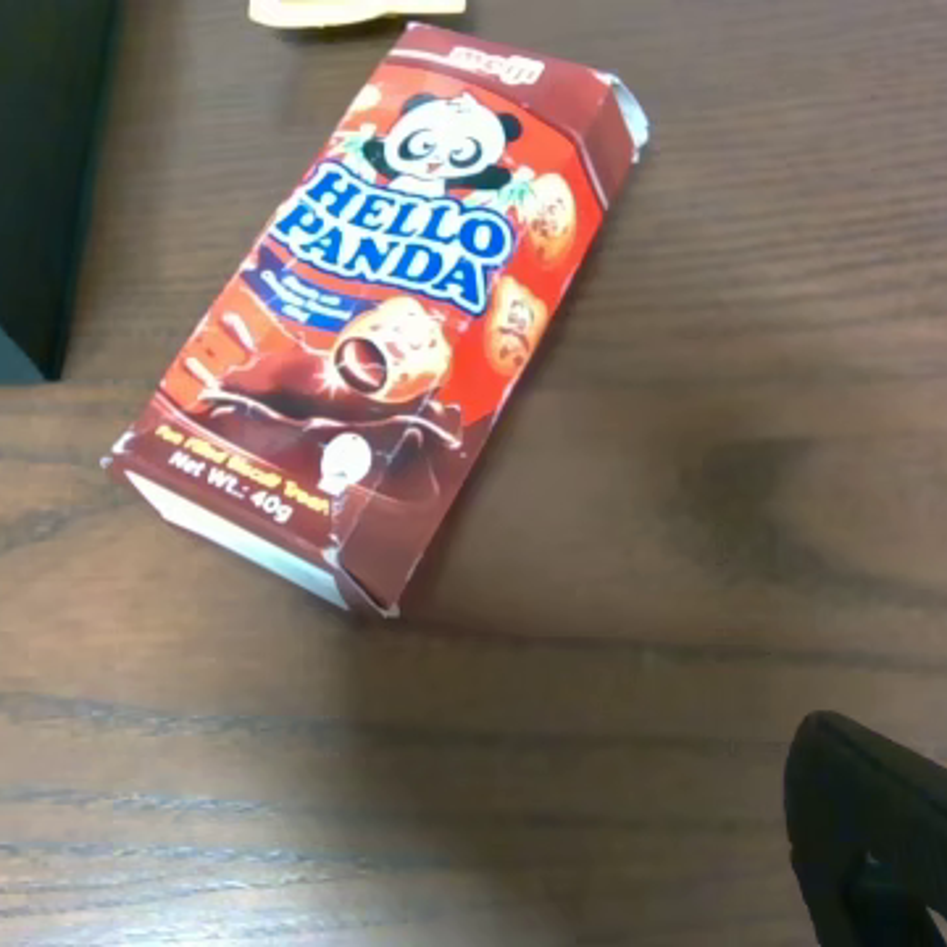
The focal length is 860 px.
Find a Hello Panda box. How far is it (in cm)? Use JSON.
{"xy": [298, 448], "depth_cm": 17.7}
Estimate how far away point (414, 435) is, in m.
0.177
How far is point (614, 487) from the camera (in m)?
0.213
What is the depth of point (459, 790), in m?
0.190
